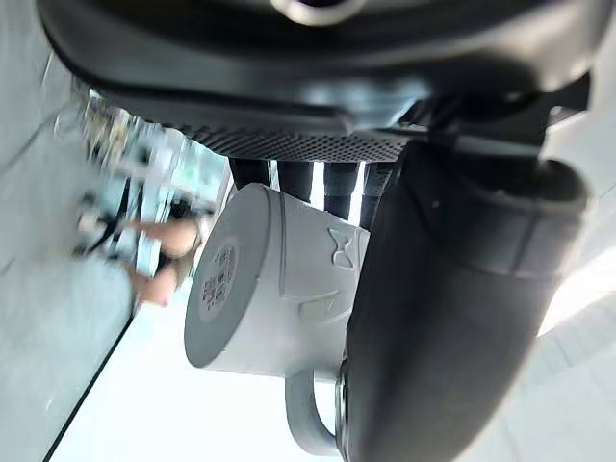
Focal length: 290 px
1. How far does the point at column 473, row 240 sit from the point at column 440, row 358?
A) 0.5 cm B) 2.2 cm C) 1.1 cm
B)
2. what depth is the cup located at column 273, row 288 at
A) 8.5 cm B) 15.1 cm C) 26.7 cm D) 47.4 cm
A)
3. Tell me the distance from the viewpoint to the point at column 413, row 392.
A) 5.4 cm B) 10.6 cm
A)
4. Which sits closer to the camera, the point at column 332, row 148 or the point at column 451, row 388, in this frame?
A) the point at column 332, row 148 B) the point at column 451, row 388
B)
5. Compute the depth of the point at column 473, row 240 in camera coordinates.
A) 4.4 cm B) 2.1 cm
A)
